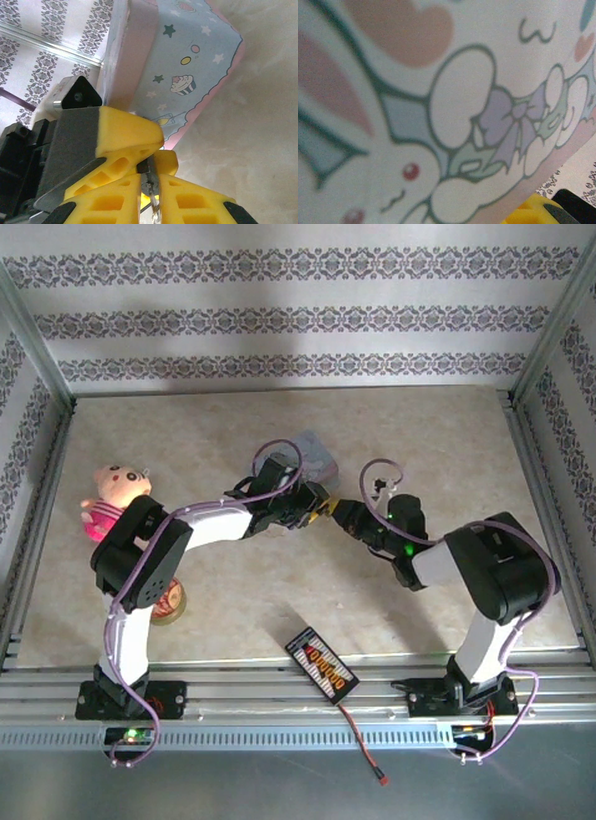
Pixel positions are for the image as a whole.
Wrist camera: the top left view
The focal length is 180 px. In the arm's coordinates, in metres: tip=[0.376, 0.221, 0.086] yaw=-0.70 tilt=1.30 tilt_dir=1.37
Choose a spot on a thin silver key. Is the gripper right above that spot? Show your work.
Thin silver key: pixel (155, 207)
Going straight down, the gripper lands at: (243, 194)
Error right in the picture: about -0.007 m
Error up in the picture: about -0.010 m
Picture right, in the arm's axes = (cos(yaw), sin(yaw)) = (cos(-0.70), sin(-0.70)) = (0.765, -0.644)
Picture up, in the arm's axes = (-sin(yaw), cos(yaw)) = (0.644, 0.765)
Move = error right * picture right + error up * picture up = -0.007 * (0.765, -0.644) + (-0.010) * (0.644, 0.765) = (-0.012, -0.003) m
Goal = tip + move = (0.376, 0.221) + (-0.012, -0.003) = (0.364, 0.218) m
Length of the move = sqrt((-0.012)^2 + (-0.003)^2) = 0.012 m
Lined up (within 0.02 m)? 0.012 < 0.02, so yes
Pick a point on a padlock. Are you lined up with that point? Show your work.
Padlock: pixel (145, 167)
Going straight down, the gripper lands at: (243, 194)
Error right in the picture: about -0.005 m
Error up in the picture: about 0.010 m
Picture right, in the arm's axes = (cos(yaw), sin(yaw)) = (cos(-0.70), sin(-0.70)) = (0.765, -0.644)
Picture up, in the arm's axes = (-sin(yaw), cos(yaw)) = (0.644, 0.765)
Move = error right * picture right + error up * picture up = -0.005 * (0.765, -0.644) + 0.010 * (0.644, 0.765) = (0.003, 0.011) m
Goal = tip + move = (0.376, 0.221) + (0.003, 0.011) = (0.379, 0.232) m
Length of the move = sqrt(0.003^2 + 0.011^2) = 0.011 m
Lined up (within 0.02 m)? 0.011 < 0.02, so yes
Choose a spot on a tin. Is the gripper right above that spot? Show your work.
Tin: pixel (186, 60)
Going straight down, the gripper lands at: (243, 194)
Error right in the picture: about 0.033 m, ignoring height (the point only appears left of the landing spot because of the viewpoint)
Error up in the picture: about 0.062 m
Picture right, in the arm's axes = (cos(yaw), sin(yaw)) = (cos(-0.70), sin(-0.70)) = (0.765, -0.644)
Picture up, in the arm's axes = (-sin(yaw), cos(yaw)) = (0.644, 0.765)
Move = error right * picture right + error up * picture up = 0.033 * (0.765, -0.644) + 0.062 * (0.644, 0.765) = (0.065, 0.026) m
Goal = tip + move = (0.376, 0.221) + (0.065, 0.026) = (0.441, 0.247) m
Length of the move = sqrt(0.065^2 + 0.026^2) = 0.070 m
Lined up (within 0.02 m)? 0.070 >= 0.02, so no
